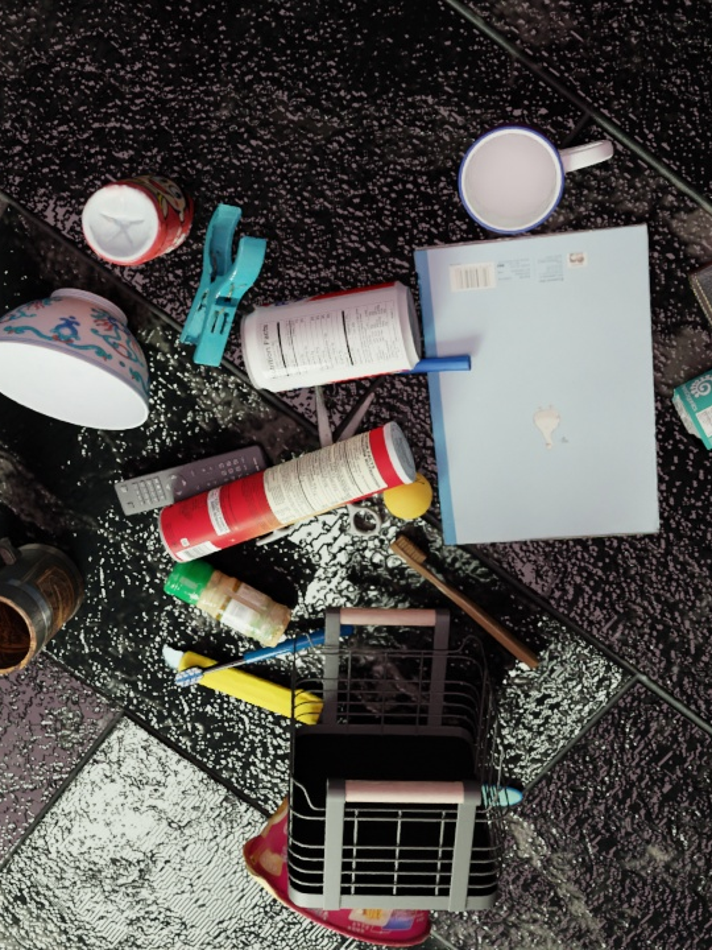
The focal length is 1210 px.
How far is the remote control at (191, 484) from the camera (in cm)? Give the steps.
Edges: (119, 500), (266, 461)
Physical span parallel to the image plane ≈ 13.1 cm
Span in pixels = √((266 − 119)² + (500 − 461)²) = 152 px
Distance from the camera = focal length × physical span / span in pixels = 1210 × 13.1 / 152 = 104.3 cm
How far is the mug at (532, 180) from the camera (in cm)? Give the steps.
Edges: (464, 156), (611, 156)
Physical span parallel to the image plane ≈ 10.9 cm
Span in pixels = 611 − 464 = 147 px
Distance from the camera = focal length × physical span / span in pixels = 1210 × 10.9 / 147 = 89.7 cm
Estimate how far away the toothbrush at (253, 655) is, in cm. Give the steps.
Edges: (174, 681), (354, 628)
Physical span parallel to the image plane ≈ 16.7 cm
Span in pixels = √((354 − 174)² + (681 − 628)²) = 188 px
Distance from the camera = focal length × physical span / span in pixels = 1210 × 16.7 / 188 = 107.5 cm
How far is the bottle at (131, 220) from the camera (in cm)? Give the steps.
Edges: (81, 220), (193, 220)
Physical span parallel to the image plane ≈ 8.4 cm
Span in pixels = 193 − 81 = 112 px
Distance from the camera = focal length × physical span / span in pixels = 1210 × 8.4 / 112 = 90.8 cm
